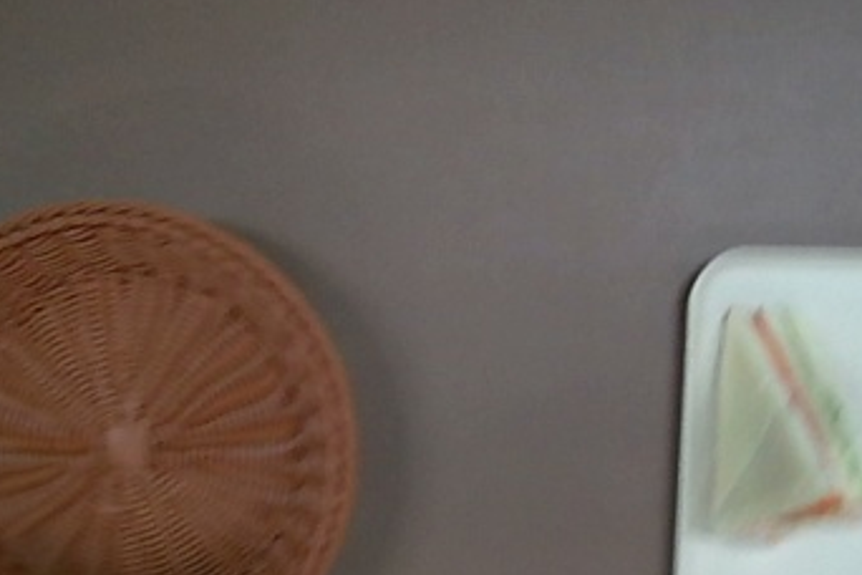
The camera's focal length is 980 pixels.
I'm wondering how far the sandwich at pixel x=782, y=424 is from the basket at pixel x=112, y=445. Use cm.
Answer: Looks like 42.6cm.
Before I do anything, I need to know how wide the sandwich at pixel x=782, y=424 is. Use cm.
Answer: My estimate is 8.6cm.
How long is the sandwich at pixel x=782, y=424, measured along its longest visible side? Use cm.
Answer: That's around 13.5cm.
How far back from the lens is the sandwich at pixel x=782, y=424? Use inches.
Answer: Maybe 24.6in.
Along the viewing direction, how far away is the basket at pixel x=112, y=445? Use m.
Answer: Looks like 0.617m.
